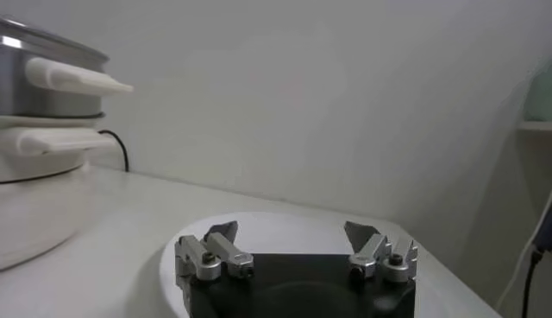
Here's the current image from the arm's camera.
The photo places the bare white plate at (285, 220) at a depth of 0.47m.
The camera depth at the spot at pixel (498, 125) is 0.65m.
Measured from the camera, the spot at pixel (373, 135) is 0.64m away.
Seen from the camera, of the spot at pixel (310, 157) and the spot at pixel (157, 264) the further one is the spot at pixel (310, 157).
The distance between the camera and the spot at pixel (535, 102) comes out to 0.63m.
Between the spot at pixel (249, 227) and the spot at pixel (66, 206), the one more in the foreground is the spot at pixel (66, 206).
